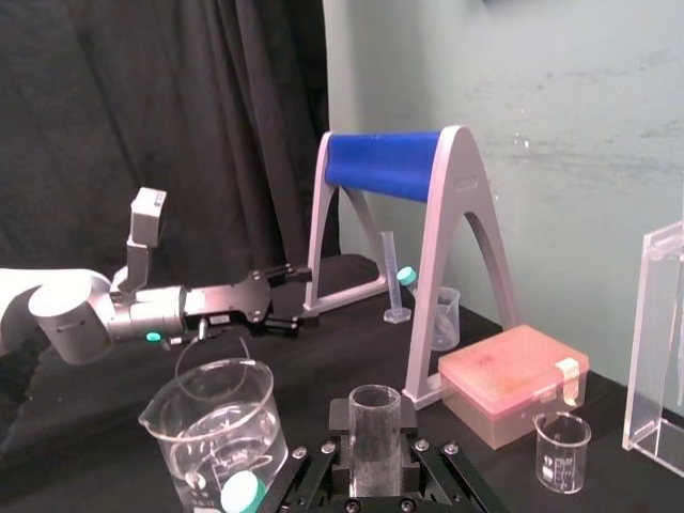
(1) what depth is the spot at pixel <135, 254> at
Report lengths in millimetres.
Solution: 405 mm
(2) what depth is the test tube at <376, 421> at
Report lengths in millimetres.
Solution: 145 mm
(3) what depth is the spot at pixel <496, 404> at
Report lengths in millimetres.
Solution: 359 mm
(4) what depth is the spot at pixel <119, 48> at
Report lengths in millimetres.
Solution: 1089 mm
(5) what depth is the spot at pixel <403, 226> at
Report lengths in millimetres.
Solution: 1229 mm
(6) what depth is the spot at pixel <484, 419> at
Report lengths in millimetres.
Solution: 373 mm
